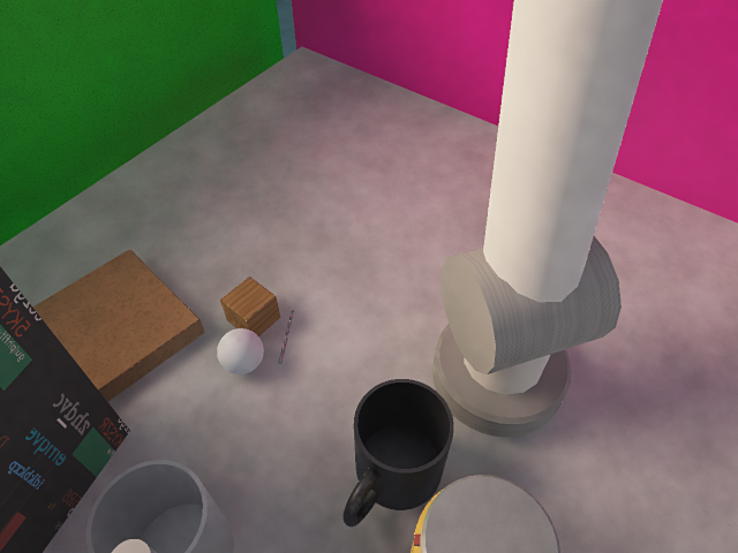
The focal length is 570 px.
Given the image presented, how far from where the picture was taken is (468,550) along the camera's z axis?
33.2 centimetres

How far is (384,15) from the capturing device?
780mm

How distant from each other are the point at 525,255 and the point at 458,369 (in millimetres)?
171

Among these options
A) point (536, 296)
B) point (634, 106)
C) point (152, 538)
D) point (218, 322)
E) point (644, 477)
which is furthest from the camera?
point (634, 106)

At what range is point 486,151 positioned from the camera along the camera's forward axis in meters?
0.752

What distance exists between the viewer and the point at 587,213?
348 millimetres

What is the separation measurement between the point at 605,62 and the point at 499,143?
0.267 feet

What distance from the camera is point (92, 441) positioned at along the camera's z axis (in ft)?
1.520

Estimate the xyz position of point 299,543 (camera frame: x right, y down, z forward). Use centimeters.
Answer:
(-5.5, 21.1, 45.2)

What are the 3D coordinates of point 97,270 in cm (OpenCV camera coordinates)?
(-28.3, -0.7, 59.6)

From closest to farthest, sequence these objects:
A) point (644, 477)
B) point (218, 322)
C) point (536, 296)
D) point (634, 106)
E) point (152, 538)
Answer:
point (536, 296)
point (152, 538)
point (644, 477)
point (218, 322)
point (634, 106)

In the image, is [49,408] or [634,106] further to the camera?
[634,106]

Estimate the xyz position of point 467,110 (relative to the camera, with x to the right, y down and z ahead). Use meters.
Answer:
(0.138, -0.233, 0.799)

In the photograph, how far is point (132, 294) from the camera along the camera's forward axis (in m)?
0.576

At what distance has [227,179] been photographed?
0.719 m

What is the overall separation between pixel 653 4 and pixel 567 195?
0.105m

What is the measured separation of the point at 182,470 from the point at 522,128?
316 mm

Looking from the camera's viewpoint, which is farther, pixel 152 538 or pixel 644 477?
pixel 644 477

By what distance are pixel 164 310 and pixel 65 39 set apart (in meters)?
0.359

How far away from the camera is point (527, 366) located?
0.459 metres

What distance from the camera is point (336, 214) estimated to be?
67.9 cm

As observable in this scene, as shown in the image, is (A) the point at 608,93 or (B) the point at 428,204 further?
(B) the point at 428,204

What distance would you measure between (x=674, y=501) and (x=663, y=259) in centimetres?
27.3
